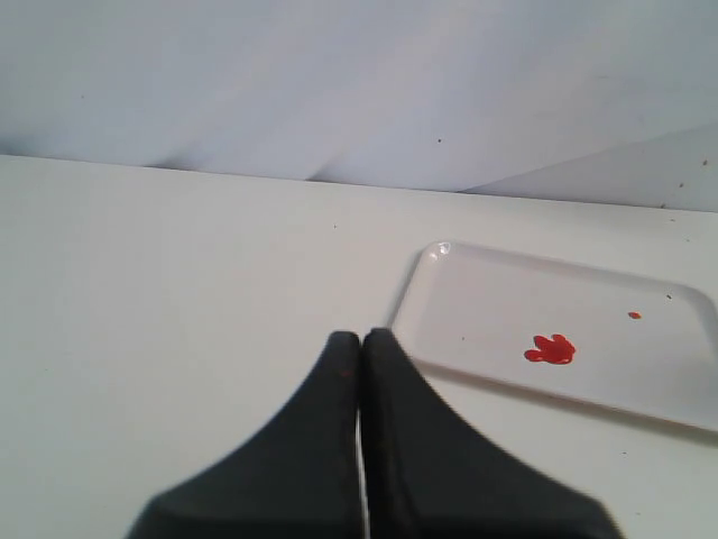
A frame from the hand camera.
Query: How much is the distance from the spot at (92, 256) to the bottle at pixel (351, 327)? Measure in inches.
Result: I can't spot any bottle.
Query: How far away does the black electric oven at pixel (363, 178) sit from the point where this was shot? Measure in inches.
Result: There isn't a black electric oven in this view.
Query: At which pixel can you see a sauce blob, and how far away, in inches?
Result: (549, 349), 16.6 in
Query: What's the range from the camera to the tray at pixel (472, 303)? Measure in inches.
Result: About 18.5 in from the camera.
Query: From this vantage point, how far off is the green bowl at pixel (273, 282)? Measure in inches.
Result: I can't see the green bowl here.
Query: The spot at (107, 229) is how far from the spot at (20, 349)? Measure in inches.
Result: Estimated: 7.1 in.
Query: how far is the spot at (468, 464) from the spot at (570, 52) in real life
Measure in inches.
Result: Best guess: 21.9 in.
